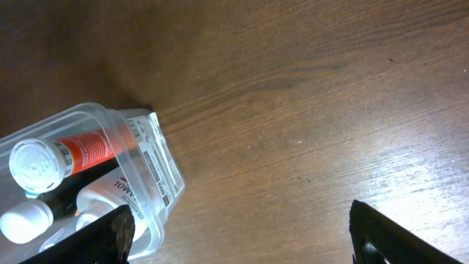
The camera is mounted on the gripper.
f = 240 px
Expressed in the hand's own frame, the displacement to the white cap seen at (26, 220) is 163 millimetres to the left, 71 millimetres down and 67 millimetres forward.
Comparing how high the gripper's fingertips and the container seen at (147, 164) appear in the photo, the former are lower.
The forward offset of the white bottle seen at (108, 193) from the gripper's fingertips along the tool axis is 83 millimetres.
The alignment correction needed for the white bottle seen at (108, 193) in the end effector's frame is 103 millimetres to the left and 57 millimetres down.
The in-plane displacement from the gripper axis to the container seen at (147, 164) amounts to 75 millimetres to the left and 43 millimetres down.
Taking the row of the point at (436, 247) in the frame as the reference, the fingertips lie above it.
